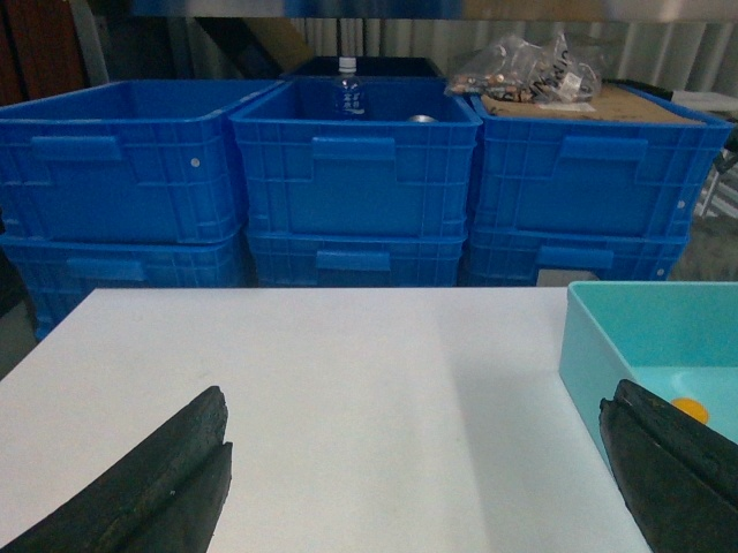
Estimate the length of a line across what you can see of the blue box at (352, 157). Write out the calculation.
Real size: about 28.5 cm
Opposite edges: (243, 157), (469, 159)
Size in the image = sqrt((469 - 243)^2 + (159 - 157)^2) = 226 px
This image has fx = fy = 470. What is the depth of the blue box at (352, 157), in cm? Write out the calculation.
Depth = focal length * real size / size in the image = 470 * 28.5 / 226 = 59.3 cm
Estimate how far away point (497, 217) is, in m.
0.661
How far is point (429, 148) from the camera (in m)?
0.576
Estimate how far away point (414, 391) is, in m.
0.454
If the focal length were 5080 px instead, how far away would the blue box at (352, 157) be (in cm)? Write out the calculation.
Depth = focal length * real size / size in the image = 5080 * 28.5 / 226 = 640.6 cm
